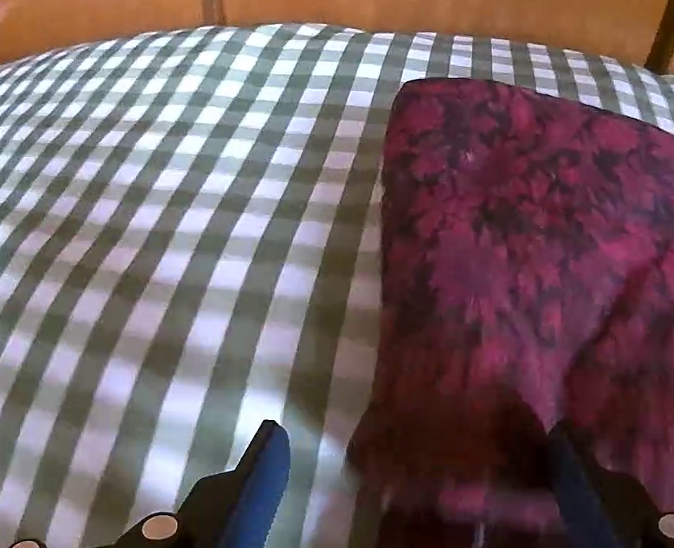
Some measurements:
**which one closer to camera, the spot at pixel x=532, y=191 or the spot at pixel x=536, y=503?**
The spot at pixel x=536, y=503.

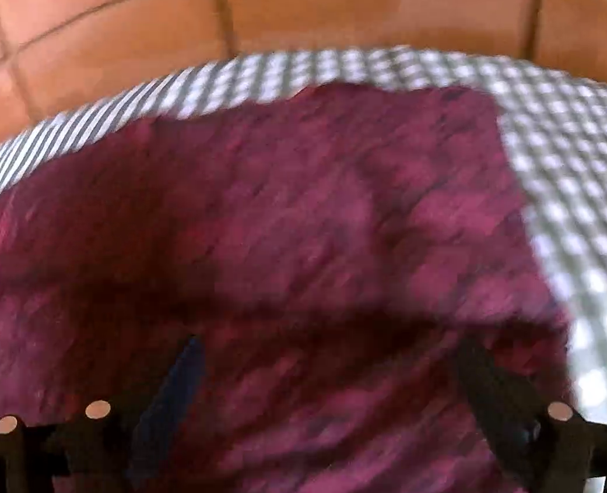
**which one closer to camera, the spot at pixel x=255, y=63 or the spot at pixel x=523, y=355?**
The spot at pixel x=523, y=355.

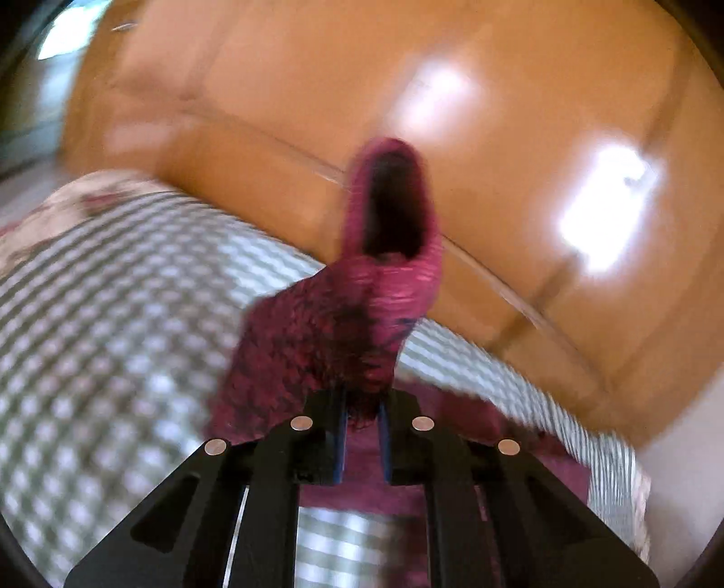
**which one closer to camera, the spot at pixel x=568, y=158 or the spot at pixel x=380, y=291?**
The spot at pixel x=380, y=291.

